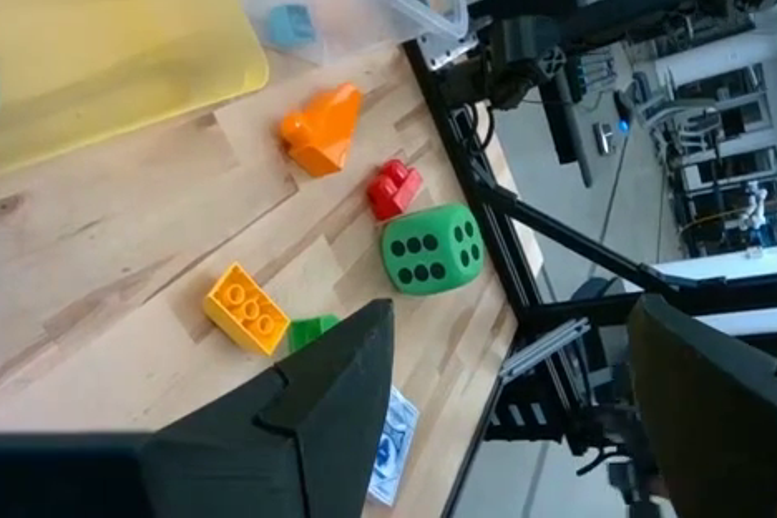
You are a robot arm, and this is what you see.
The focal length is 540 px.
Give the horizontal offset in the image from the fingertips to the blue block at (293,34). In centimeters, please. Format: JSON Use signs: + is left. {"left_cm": 15.2}
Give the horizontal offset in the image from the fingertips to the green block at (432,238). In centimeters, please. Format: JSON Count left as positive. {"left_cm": 3.9}
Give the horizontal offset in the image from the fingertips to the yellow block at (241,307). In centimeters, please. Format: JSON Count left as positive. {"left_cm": 16.1}
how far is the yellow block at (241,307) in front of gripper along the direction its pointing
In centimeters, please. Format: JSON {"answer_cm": 22.9}
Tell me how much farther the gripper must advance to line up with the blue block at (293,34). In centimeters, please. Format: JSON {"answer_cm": 37.7}
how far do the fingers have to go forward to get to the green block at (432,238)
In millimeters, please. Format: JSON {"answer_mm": 392}
